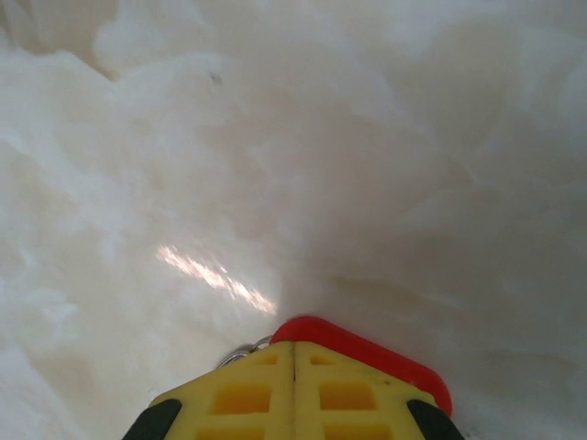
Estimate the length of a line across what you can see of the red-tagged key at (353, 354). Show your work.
Physical size ≈ 4.5 cm
Endpoints: (282, 325), (448, 393)
Size in pixels = √((448 - 282)² + (393 - 325)²) = 179 px
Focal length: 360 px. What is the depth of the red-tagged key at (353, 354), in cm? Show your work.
Depth = focal length · physical size / size in pixels = 360 · 4.5 / 179 = 9.1 cm
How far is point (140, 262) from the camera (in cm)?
10.7
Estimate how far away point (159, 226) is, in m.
0.103
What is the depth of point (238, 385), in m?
0.070
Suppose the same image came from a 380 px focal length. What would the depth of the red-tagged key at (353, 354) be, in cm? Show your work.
Depth = focal length · physical size / size in pixels = 380 · 4.5 / 179 = 9.6 cm
